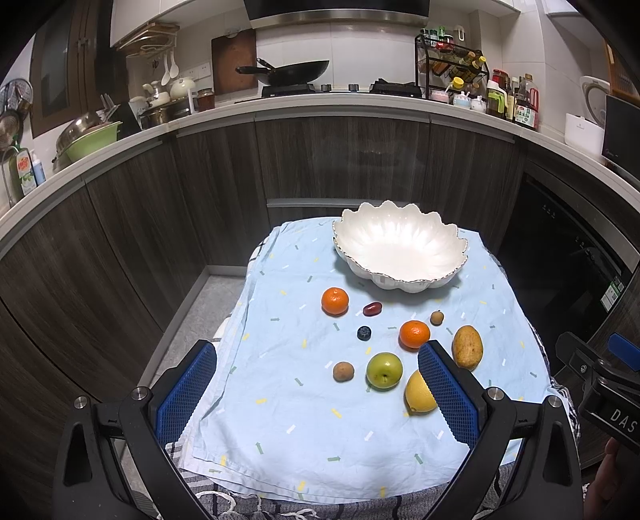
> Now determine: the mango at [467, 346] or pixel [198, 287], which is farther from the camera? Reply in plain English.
Pixel [198, 287].
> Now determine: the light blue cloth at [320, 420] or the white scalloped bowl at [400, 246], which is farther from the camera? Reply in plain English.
The white scalloped bowl.
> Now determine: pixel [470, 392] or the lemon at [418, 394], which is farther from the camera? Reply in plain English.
The lemon at [418, 394].
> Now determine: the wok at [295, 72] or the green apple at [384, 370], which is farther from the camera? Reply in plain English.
The wok.
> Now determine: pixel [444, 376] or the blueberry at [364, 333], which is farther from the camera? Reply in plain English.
The blueberry at [364, 333].
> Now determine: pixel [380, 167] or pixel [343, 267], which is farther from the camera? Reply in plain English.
Pixel [380, 167].
